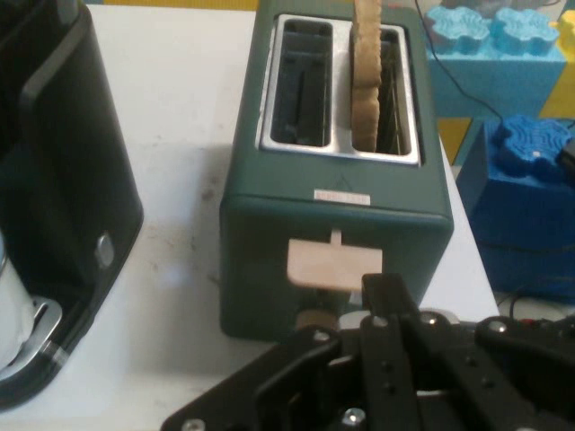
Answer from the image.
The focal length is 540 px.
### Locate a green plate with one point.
This photo doesn't show any green plate.

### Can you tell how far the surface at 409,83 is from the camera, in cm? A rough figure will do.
About 35 cm

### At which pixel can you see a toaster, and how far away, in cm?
269,216, 29 cm

